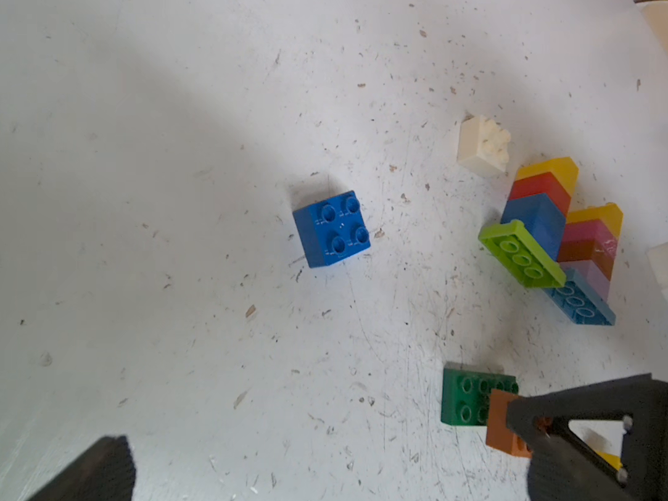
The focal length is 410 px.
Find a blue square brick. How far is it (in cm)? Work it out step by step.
Position in the image: (330, 224)
Endpoints: (301, 241), (363, 219)
Size in the image = sqrt((363 - 301)^2 + (241 - 219)^2) = 66 px
True size ≈ 3.6 cm
Distance from the camera = focal length * true size / size in the image = 410 * 3.6 / 66 = 22.4 cm
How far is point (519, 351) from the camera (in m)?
0.313
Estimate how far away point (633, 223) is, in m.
0.439
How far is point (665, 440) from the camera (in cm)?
18.0
